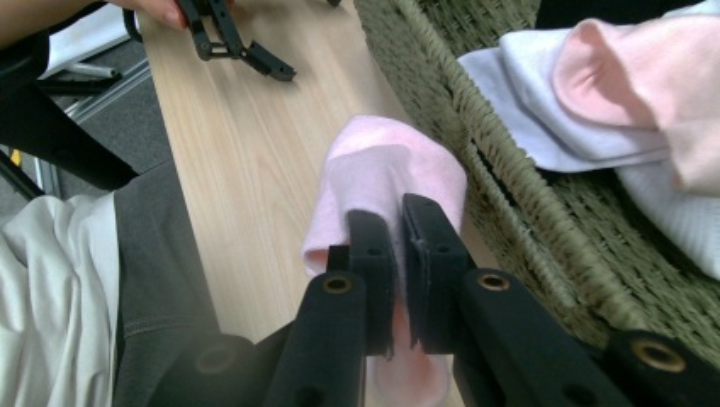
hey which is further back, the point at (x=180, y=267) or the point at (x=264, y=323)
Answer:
The point at (x=180, y=267).
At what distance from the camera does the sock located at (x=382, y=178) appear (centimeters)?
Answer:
About 12 cm.
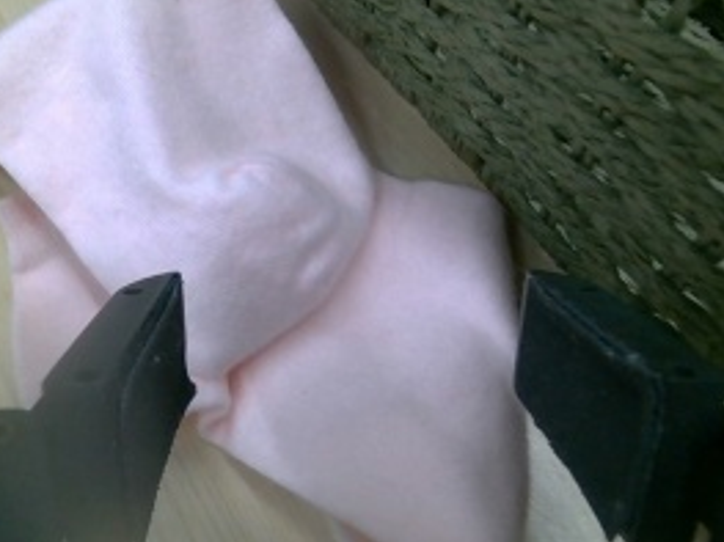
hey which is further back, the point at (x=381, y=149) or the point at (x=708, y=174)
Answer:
The point at (x=381, y=149).
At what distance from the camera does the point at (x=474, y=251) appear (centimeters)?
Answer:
About 15 cm.
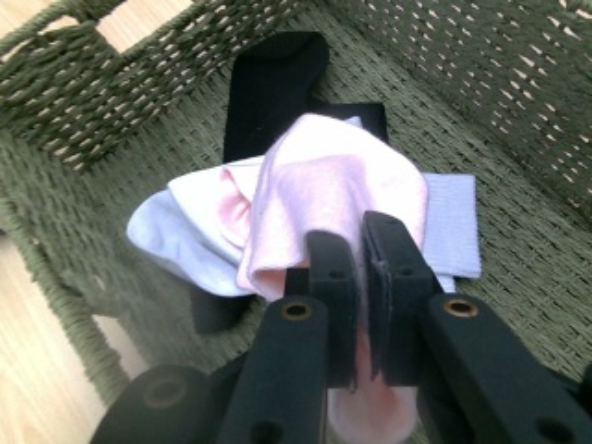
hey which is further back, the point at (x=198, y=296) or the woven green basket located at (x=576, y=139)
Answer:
The point at (x=198, y=296).
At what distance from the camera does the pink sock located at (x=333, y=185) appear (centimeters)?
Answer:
About 12 cm.
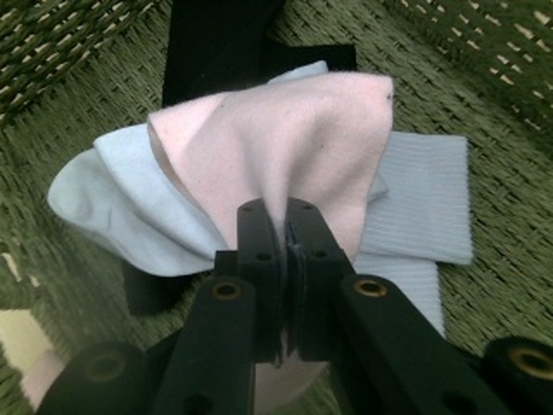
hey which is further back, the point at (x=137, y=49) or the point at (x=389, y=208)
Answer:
The point at (x=137, y=49).
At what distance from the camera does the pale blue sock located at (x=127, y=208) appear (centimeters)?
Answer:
About 20 cm.
